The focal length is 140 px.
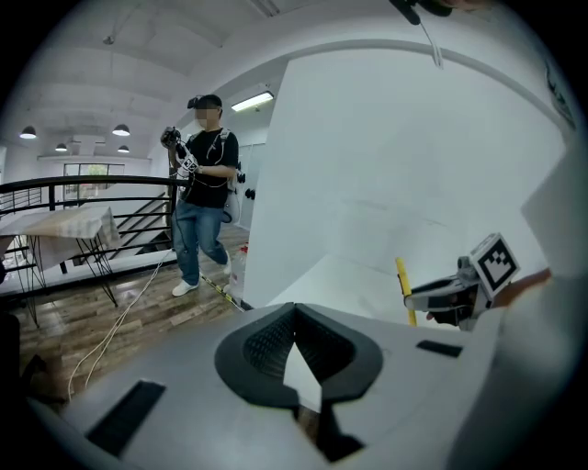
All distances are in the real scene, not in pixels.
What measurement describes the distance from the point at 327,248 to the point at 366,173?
1.364 ft

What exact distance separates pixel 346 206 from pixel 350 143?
0.32 m

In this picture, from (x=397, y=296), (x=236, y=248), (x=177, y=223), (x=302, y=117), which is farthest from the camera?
(x=236, y=248)

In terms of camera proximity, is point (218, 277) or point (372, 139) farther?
point (218, 277)

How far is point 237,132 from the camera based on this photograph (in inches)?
141.27

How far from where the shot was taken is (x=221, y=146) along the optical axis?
0.86m

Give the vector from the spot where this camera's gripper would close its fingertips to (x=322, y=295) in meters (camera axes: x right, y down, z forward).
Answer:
(0.072, 0.118, 0.258)

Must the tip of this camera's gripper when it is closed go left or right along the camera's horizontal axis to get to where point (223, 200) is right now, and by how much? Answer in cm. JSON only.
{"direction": "left", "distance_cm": 60.2}

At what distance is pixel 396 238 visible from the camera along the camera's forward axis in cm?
54.7

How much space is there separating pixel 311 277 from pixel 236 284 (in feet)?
3.41

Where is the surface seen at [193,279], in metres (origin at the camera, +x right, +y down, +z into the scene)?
(-0.982, 0.445, 1.156)

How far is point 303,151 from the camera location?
71.3cm

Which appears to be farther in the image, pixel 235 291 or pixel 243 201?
pixel 243 201

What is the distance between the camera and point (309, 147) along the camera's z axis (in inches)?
27.34

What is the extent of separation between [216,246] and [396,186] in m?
1.30

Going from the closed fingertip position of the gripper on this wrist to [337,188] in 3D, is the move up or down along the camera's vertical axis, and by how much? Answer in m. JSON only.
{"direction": "up", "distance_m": 0.281}

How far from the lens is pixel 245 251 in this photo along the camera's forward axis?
1.20 metres

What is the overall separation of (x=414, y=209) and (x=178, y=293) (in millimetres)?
1844

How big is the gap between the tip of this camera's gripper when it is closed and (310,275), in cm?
36.4

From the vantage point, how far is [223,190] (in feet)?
3.50

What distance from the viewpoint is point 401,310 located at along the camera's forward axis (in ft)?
1.05

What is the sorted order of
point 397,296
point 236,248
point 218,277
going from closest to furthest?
1. point 397,296
2. point 218,277
3. point 236,248

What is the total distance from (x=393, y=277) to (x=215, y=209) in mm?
1278

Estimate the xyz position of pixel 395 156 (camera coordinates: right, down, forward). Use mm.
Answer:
(467, -358, 502)

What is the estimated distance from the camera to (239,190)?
387.9 centimetres

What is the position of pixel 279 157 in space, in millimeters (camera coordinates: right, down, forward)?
(-84, -476, 789)
